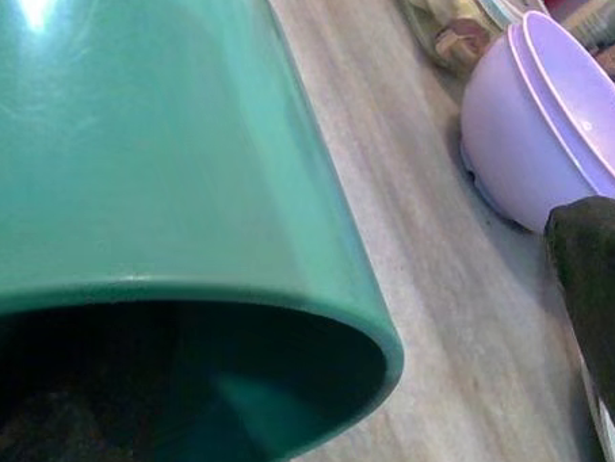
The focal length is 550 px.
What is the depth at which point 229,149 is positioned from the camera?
0.198 ft

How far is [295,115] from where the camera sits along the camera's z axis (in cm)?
7.8

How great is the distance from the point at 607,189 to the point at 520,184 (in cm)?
4.2

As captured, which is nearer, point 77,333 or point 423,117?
point 77,333

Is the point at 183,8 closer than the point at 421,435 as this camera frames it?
Yes

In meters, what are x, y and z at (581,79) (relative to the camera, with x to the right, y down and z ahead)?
(0.181, -0.100, 0.348)

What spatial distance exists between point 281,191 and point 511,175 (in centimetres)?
25.2

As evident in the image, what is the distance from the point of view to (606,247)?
7.6cm

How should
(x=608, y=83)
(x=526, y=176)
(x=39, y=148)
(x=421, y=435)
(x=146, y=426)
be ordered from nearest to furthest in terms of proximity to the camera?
1. (x=39, y=148)
2. (x=146, y=426)
3. (x=421, y=435)
4. (x=526, y=176)
5. (x=608, y=83)

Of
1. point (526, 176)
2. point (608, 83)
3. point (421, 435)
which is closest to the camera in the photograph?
point (421, 435)

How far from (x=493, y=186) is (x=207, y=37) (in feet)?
0.854

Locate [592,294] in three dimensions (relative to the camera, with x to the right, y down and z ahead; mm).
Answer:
(43, 10, 81)

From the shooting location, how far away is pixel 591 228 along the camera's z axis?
8.2 centimetres

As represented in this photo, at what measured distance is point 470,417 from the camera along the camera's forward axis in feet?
0.696

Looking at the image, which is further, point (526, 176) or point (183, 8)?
point (526, 176)

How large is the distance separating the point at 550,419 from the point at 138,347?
0.790 feet

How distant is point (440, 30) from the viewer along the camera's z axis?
14.21 inches

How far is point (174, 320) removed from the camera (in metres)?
0.080

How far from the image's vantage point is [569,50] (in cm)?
34.3

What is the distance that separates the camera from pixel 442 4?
351mm

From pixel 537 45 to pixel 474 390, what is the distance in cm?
22.3

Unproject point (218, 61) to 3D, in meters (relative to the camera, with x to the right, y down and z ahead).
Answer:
(-0.011, -0.021, 0.068)
